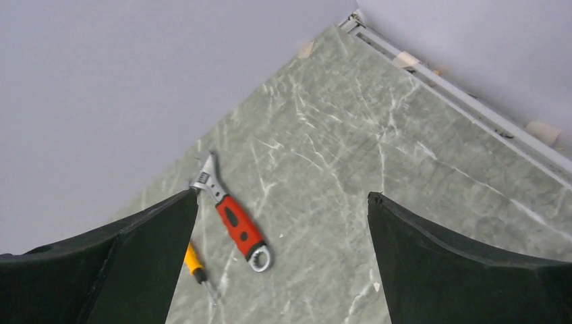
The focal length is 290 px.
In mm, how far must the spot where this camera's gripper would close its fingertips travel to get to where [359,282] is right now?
215

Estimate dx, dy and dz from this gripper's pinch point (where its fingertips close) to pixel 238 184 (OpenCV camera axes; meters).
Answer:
(-0.078, 0.019, 0.313)

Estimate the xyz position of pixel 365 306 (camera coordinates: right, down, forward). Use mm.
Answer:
(77, 151, 302)

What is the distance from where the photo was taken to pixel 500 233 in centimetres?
27.3

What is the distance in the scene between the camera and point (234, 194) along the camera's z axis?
0.457 metres

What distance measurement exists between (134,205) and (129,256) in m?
0.556

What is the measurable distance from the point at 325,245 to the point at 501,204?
187mm

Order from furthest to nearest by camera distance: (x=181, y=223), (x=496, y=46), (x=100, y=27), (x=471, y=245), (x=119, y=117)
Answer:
(x=119, y=117) > (x=100, y=27) > (x=496, y=46) > (x=181, y=223) > (x=471, y=245)

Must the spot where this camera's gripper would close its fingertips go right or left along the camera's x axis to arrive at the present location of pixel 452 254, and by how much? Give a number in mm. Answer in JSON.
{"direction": "right", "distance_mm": 45}

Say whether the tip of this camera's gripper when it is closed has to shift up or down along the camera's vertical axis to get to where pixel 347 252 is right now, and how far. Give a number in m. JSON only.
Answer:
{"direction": "down", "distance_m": 0.087}

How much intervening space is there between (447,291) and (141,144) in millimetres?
541

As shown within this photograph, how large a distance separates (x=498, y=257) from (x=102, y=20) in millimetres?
460

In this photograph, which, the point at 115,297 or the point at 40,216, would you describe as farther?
the point at 40,216

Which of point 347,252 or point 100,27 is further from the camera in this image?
point 100,27

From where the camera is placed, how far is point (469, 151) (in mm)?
319

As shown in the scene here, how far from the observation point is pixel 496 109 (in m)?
0.349

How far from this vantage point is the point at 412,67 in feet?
1.345

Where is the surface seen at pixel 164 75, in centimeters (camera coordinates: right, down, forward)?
(-19.6, -13.1, 45.2)

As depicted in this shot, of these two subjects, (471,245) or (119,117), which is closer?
(471,245)

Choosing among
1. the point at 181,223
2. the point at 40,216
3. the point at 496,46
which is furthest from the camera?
the point at 40,216

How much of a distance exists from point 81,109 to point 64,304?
0.460 metres

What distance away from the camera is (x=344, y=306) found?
1.021ft

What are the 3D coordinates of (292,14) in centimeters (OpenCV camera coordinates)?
(0.2, -23.9, 47.7)

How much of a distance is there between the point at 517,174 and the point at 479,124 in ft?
0.224

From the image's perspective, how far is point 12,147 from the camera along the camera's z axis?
42.1 cm

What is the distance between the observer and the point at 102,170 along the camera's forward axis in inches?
20.28

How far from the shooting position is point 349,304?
0.310 meters
